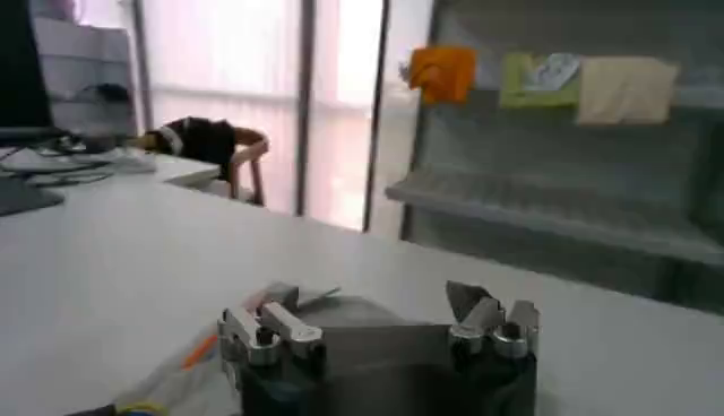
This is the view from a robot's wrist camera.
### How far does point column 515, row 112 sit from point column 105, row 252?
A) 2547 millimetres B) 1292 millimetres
B) 1292 millimetres

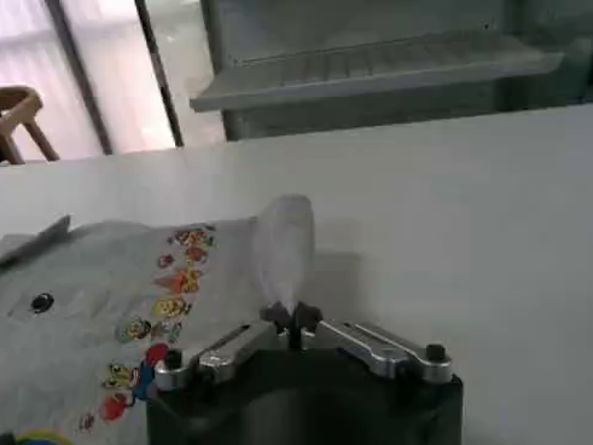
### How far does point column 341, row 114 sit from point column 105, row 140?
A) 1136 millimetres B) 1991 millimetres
A) 1136 millimetres

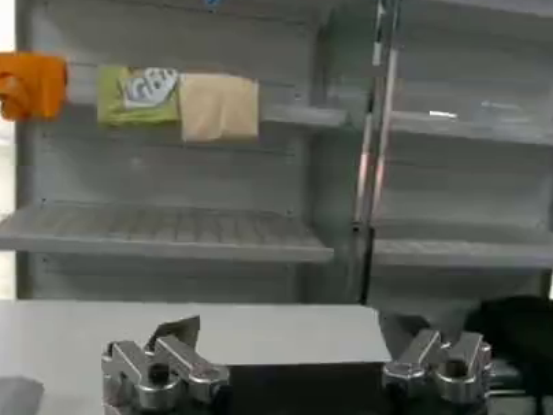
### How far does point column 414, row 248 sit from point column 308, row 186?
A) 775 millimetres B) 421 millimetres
B) 421 millimetres

